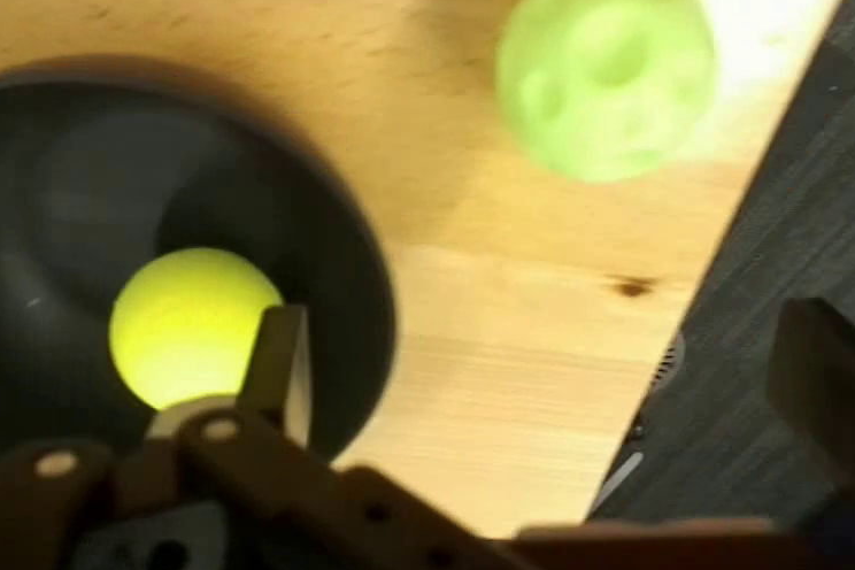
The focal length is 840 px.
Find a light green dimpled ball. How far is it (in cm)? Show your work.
Position in the image: (606, 55)
Opposite edges: (499, 95), (713, 44)
Size in the image = sqrt((713 - 499)^2 + (95 - 44)^2) = 220 px
Physical size: about 6.4 cm
Distance from the camera = focal length * physical size / size in the image = 840 * 6.4 / 220 = 24.4 cm
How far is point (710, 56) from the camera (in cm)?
25.0
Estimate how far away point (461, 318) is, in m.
0.34
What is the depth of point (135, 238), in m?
0.31
